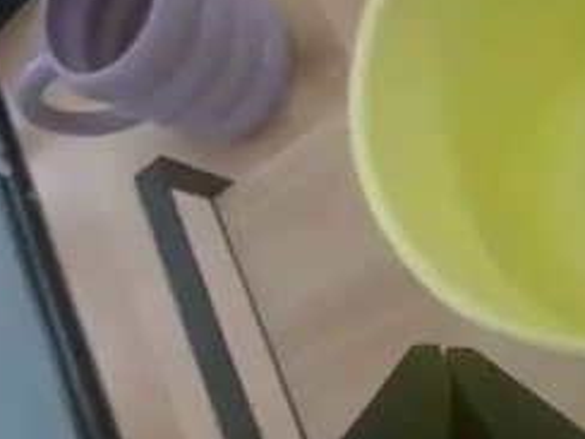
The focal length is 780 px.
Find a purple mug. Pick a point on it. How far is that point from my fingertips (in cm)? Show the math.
Where the fingertips would meet: at (455, 392), depth ~ 10.9 cm
Purple mug: at (169, 46), depth ~ 36.0 cm
Forward = object depth - fingertip depth = 36.0 - 10.9 = 25.1 cm
Right of the fingertips ~ -10.8 cm
Down from the fingertips ~ -11.7 cm
Straight-line distance = sqrt(forward**2 + right**2 + down**2) = sqrt(25.1**2 + (-10.8)**2 + (-11.7)**2) = 29.7 cm
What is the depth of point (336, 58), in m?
0.43
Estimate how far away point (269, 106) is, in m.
0.43
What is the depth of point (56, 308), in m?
0.50
